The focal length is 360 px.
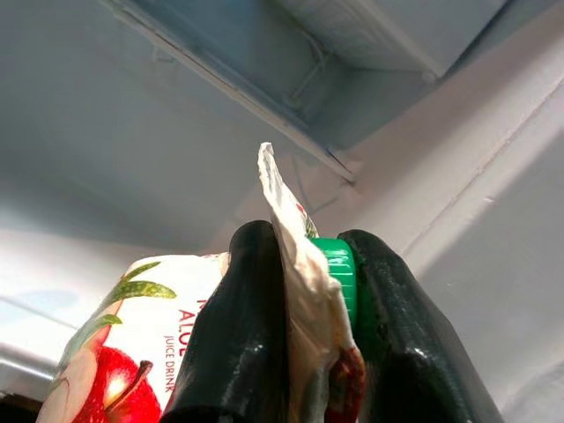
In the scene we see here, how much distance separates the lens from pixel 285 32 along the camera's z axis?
44.5cm

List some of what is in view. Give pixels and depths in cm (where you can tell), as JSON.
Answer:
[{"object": "green cap", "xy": [338, 273]}, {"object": "juice carton", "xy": [176, 335], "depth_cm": 10.5}]

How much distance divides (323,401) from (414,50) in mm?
256

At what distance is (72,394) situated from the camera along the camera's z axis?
9.1 centimetres

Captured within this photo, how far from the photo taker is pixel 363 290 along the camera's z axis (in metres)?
0.07

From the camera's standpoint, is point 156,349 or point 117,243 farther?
point 117,243

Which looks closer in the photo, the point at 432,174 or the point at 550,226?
the point at 550,226

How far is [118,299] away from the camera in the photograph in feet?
0.36

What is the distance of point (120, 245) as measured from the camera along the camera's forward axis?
33.5 cm

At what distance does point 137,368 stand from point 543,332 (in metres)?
0.15

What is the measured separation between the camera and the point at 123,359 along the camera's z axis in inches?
3.81

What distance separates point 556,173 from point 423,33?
130mm

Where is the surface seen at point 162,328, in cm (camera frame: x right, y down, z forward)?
(-3.5, 3.6, 10.6)

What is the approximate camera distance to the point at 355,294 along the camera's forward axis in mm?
73

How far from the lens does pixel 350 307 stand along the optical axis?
0.07 meters

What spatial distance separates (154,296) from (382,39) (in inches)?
10.34

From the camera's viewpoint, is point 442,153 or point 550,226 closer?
point 550,226

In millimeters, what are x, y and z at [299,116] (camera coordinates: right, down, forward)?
(23, -117, 465)
